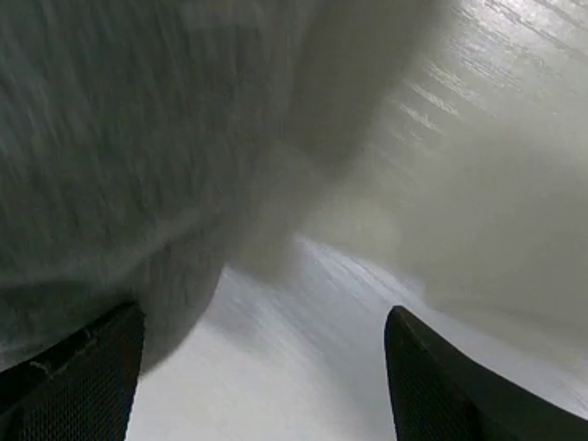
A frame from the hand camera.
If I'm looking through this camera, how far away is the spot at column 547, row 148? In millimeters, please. About 132 mm.
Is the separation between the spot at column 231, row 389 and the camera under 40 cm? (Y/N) Y.
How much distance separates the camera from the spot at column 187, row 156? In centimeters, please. About 12.3 cm.
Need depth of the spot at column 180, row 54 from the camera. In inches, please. About 4.3 in.
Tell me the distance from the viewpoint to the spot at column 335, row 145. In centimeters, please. About 15.7 cm.
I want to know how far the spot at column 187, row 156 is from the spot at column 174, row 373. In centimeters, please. About 11.3 cm.
